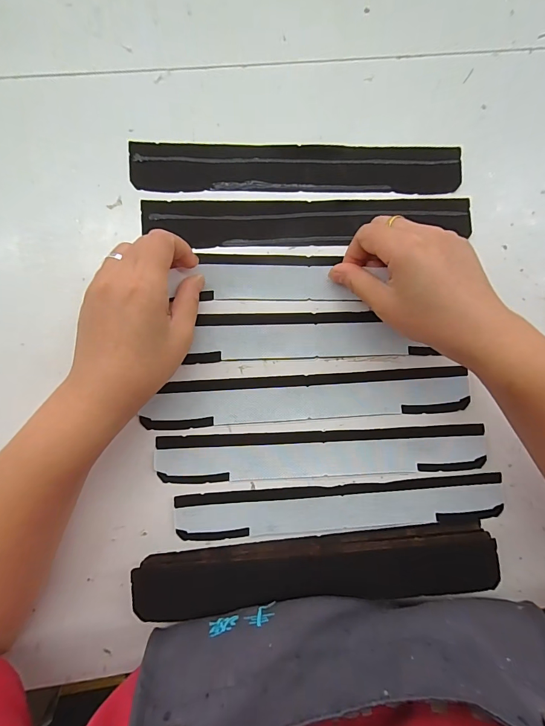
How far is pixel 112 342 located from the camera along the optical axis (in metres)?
0.215

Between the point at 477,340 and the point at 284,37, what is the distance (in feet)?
0.895

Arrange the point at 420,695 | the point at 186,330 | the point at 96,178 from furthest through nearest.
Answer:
the point at 96,178 > the point at 186,330 > the point at 420,695

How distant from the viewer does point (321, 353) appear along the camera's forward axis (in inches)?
11.47

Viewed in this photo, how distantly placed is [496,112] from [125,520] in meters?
0.437

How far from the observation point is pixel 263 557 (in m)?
0.265

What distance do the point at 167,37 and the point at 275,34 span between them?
8.3 centimetres

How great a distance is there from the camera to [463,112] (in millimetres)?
292

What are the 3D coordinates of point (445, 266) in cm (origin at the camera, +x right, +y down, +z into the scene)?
(10.4, -5.9, 21.9)

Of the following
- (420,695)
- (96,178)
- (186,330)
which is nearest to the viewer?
(420,695)

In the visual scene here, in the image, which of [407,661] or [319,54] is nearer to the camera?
[407,661]

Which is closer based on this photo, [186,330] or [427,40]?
[186,330]

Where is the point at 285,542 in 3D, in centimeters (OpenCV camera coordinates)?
(1.0, 14.1, 28.5)

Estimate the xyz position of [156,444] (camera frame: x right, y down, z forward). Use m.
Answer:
(-0.090, 0.063, 0.281)

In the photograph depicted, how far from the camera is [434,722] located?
160 mm

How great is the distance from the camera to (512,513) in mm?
298

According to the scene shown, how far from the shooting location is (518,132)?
11.67 inches

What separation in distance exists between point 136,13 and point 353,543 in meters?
0.429

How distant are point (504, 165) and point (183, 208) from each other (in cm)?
26.2

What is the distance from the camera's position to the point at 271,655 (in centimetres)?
18.7

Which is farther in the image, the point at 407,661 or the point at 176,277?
the point at 176,277

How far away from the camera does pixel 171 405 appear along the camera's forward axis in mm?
283

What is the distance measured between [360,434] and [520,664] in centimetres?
15.5
